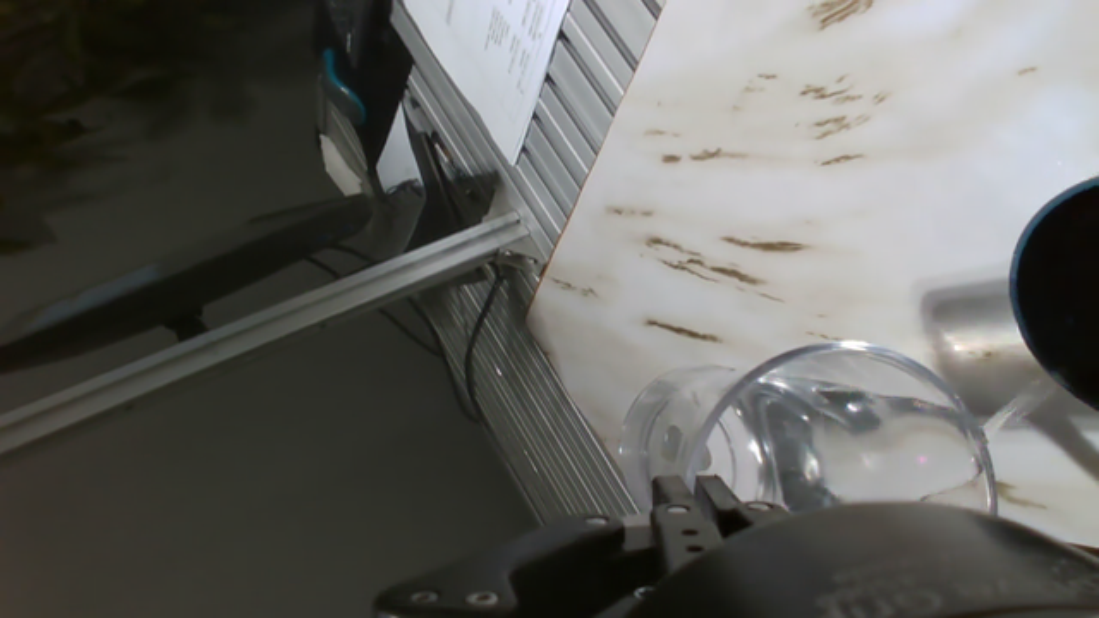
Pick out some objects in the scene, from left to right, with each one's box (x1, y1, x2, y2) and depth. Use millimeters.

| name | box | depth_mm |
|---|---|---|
| white paper sheet | [405, 0, 570, 163] | 676 |
| metal cup | [922, 280, 1087, 417] | 395 |

